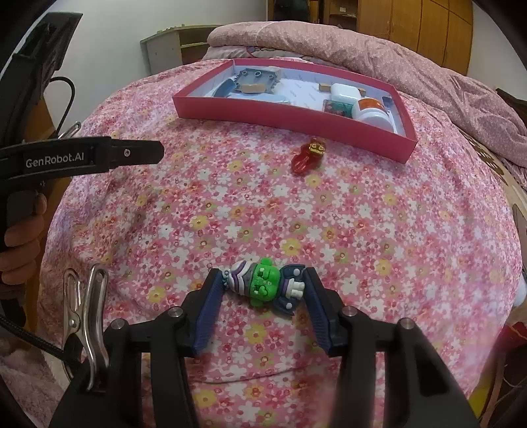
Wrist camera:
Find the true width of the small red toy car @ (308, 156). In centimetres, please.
2.0 centimetres
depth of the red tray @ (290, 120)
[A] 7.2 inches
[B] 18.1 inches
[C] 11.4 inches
[A]
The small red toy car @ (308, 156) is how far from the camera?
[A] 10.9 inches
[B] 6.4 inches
[B]
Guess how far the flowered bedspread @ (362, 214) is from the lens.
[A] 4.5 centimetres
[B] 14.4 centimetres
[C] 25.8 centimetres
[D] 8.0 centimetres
[B]
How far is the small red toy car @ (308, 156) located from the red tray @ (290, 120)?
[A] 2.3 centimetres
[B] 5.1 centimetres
[B]
